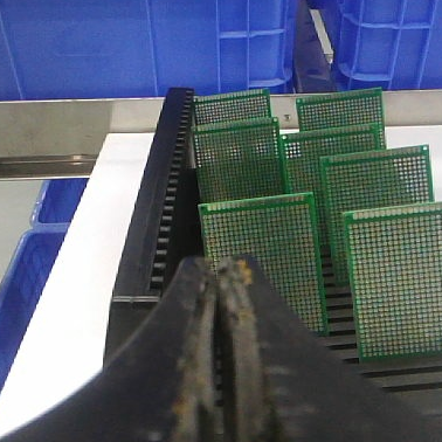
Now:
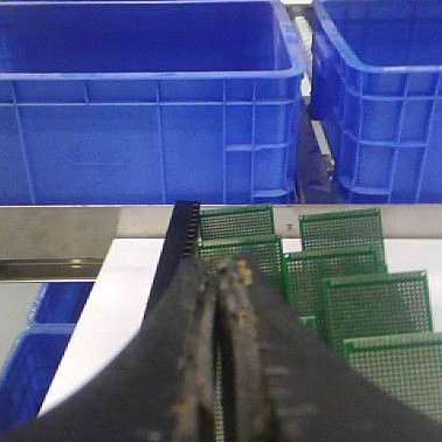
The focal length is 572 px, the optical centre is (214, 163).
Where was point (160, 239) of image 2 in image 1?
[153, 131]
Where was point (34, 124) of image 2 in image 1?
[15, 13]
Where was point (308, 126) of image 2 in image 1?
[306, 15]
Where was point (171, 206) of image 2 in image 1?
[163, 96]
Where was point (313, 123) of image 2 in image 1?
[312, 12]
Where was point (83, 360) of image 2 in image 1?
[81, 247]
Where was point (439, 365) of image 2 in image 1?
[439, 234]
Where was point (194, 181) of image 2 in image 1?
[188, 72]
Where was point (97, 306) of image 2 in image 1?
[93, 198]
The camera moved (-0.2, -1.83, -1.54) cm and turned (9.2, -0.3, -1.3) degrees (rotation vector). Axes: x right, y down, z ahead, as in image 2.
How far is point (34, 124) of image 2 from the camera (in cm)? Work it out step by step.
Match in image 1: (15, 13)
Lens distortion: small
Corrected for the turn = (15, 13) rotated by (-9.2, 0.3, 1.3) degrees = (26, 104)
Parallax in y = 104 − 124 = -20 px
Pixels from centre = 104 − 163 = -59 px
Depth = (focal length × move down − pixels from centre × move ahead) ÷ parallax = (572 × (-1.83) − (-59) × (-1.54)) ÷ (-20) = (-1046.76 − 90.86) ÷ (-20) = -1137.62 ÷ (-20) = 56.9 cm
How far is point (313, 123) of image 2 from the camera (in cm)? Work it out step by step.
Match in image 1: (312, 12)
Lens distortion: small
Corrected for the turn = (312, 12) rotated by (-9.2, 0.3, 1.3) degrees = (315, 109)
Parallax in y = 109 − 123 = -14 px
Pixels from centre = 109 − 163 = -54 px
Depth = (focal length × move down − pixels from centre × move ahead) ÷ parallax = (572 × (-1.83) − (-54) × (-1.54)) ÷ (-14) = (-1046.76 − 83.16) ÷ (-14) = -1129.92 ÷ (-14) = 80.7 cm
